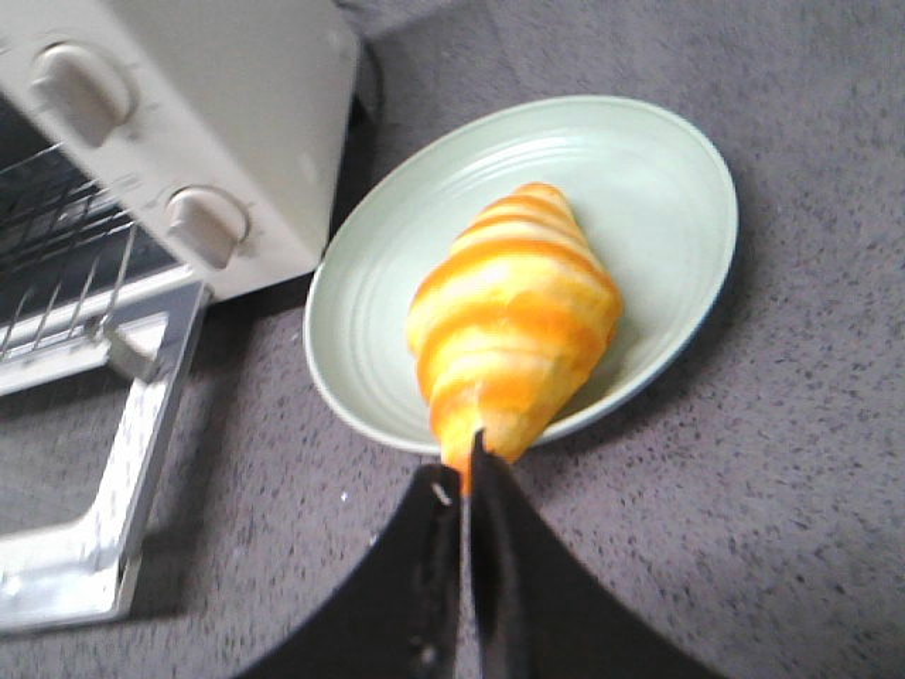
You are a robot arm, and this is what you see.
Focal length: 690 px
How far should you strafe to line up with the bread? A rough figure will do. Spell it out.
Answer: Two centimetres right
how far forward must the claw go to be level with the bread
A rough figure will do. Spell it out.
Answer: Twelve centimetres
